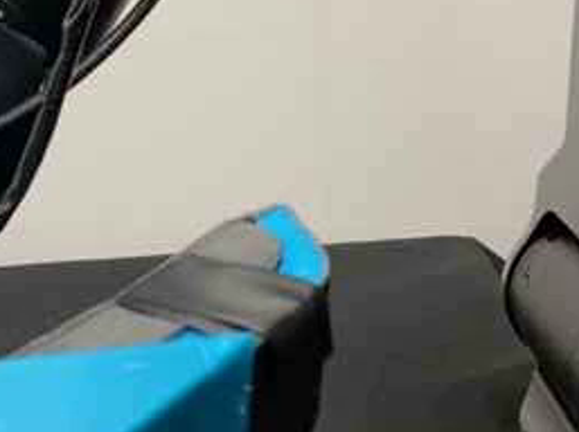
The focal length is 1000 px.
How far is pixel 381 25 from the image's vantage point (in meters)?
0.743

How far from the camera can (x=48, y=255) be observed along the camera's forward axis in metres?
0.758

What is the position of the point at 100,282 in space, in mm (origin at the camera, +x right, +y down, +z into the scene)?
(-136, 49, 724)

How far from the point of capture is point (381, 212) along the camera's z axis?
0.785 m

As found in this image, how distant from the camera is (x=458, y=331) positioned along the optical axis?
635 millimetres

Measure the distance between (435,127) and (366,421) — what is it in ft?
0.966

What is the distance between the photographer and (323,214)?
77.8 cm

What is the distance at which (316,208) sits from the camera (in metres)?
0.776

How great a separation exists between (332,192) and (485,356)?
0.207 m

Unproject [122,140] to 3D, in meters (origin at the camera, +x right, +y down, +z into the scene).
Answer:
(-0.123, -0.056, 0.739)

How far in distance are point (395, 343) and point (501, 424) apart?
97 mm

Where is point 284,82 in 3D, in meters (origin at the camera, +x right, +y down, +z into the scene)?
(-0.003, -0.099, 0.744)

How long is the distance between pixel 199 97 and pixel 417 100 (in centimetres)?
16.1

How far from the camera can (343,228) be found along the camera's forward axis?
783mm

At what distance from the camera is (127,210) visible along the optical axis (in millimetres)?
756

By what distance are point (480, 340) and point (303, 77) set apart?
23.3 cm

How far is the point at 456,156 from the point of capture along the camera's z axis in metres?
0.782
